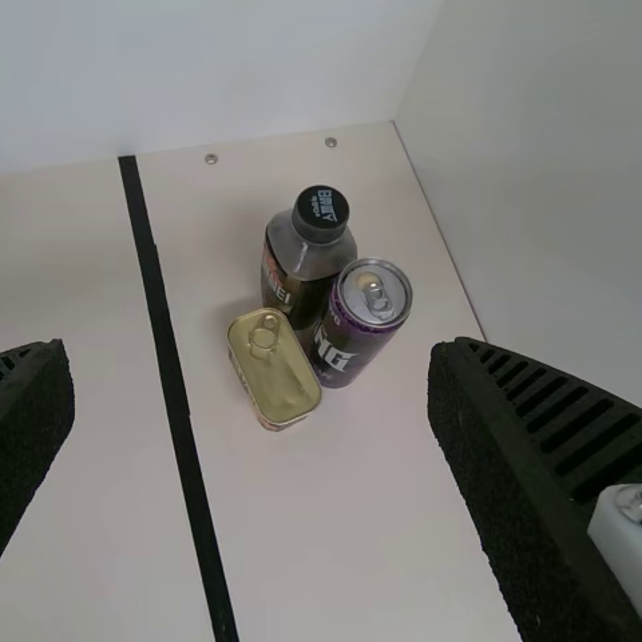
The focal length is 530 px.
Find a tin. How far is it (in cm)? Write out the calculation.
Pixel: (280, 381)
Edges: (246, 313), (297, 419)
Apparent size = sqrt((297 - 246)^2 + (419 - 313)^2) = 118 px
Physical size ≈ 10.2 cm
Depth = focal length * physical size / apparent size = 530 * 10.2 / 118 = 45.8 cm
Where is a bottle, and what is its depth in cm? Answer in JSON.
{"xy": [294, 268], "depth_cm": 40.3}
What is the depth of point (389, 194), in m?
0.590
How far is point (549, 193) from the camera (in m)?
0.419
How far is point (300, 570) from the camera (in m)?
0.431
